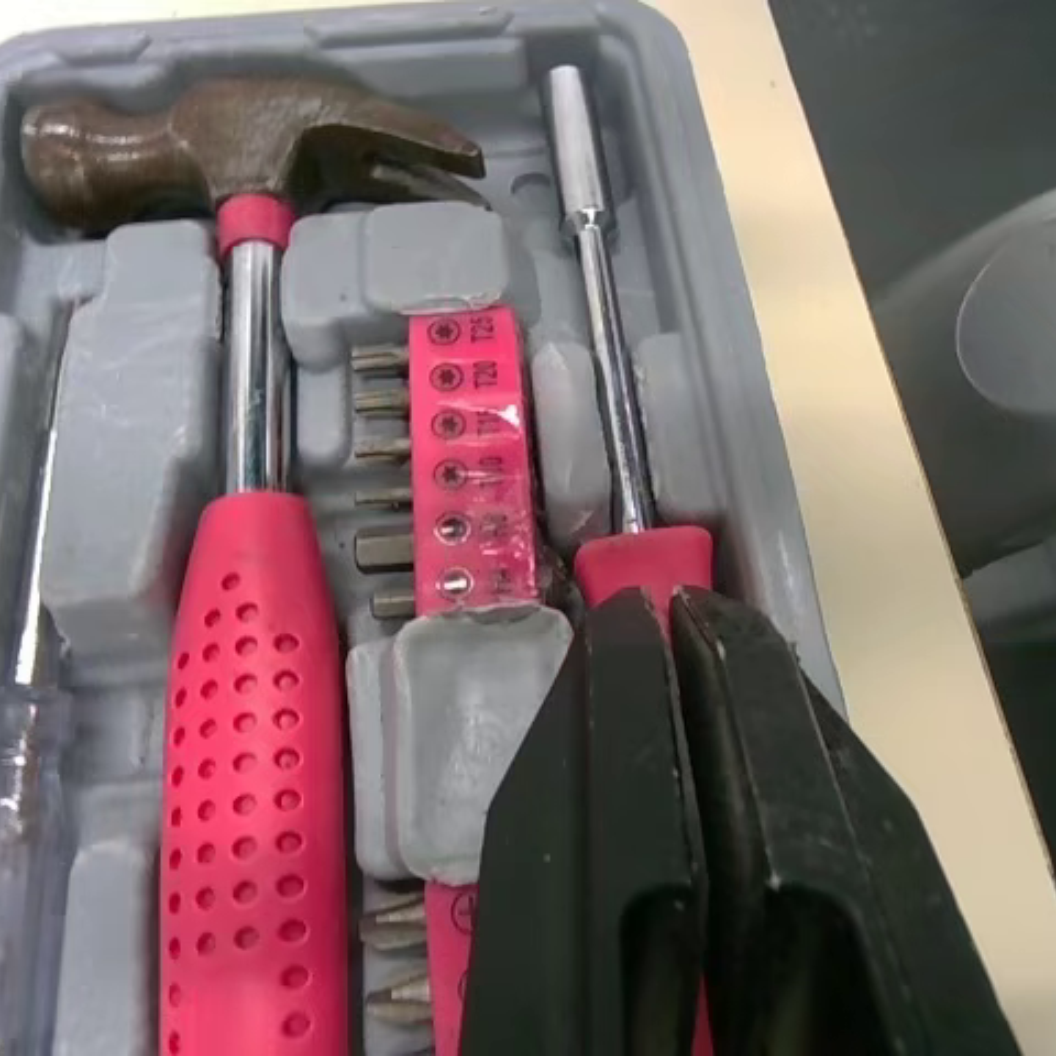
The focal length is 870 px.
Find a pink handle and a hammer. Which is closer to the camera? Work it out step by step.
Pink handle: pixel (256, 830), depth ≈ 9.7 cm
Hammer: pixel (245, 148), depth ≈ 13.4 cm
Depths: 9.7 < 13.4
Closer: pink handle
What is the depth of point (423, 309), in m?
0.125
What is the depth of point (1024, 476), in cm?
23.4
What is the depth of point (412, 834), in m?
0.098
